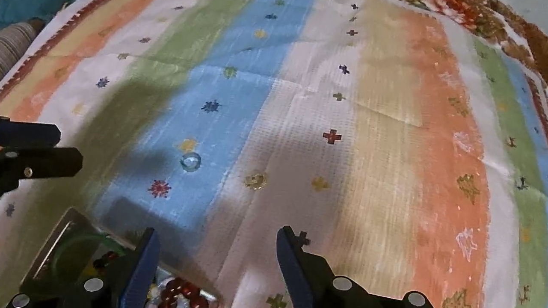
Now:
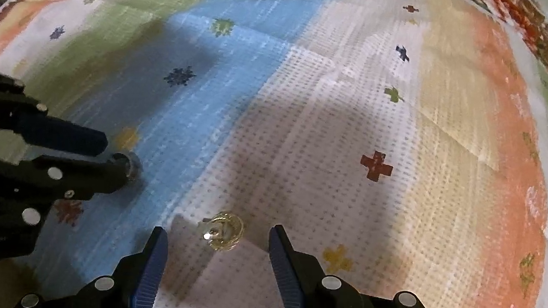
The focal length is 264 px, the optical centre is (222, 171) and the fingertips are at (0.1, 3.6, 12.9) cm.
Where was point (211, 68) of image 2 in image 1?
[228, 100]
